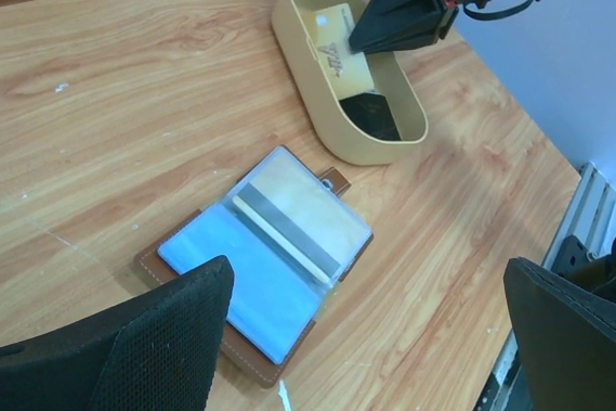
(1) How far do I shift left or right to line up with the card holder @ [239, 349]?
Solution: left: 0.072 meters
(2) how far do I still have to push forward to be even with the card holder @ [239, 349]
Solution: ~0.022 meters
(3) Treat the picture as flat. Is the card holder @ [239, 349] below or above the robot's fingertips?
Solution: below
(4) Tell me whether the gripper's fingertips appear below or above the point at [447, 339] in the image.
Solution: above
